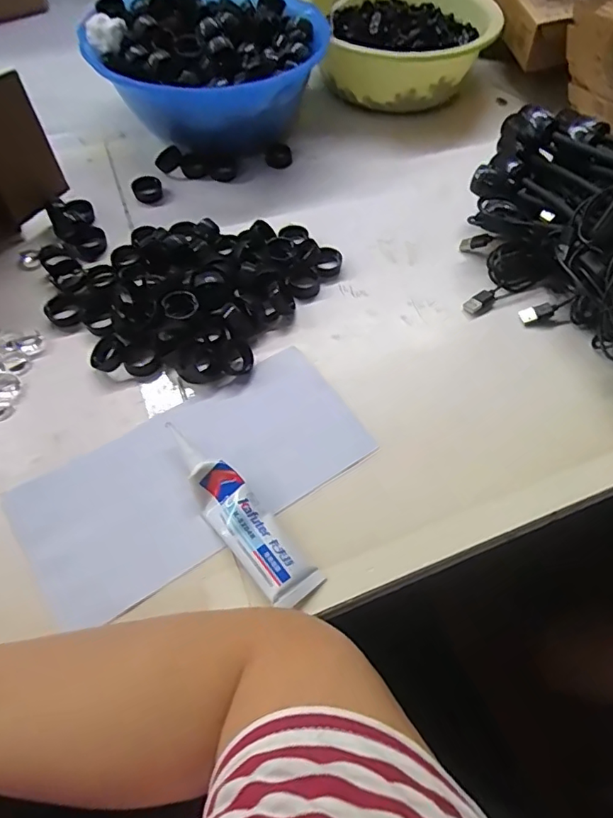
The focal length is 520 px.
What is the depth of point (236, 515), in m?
0.335
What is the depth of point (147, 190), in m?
0.520
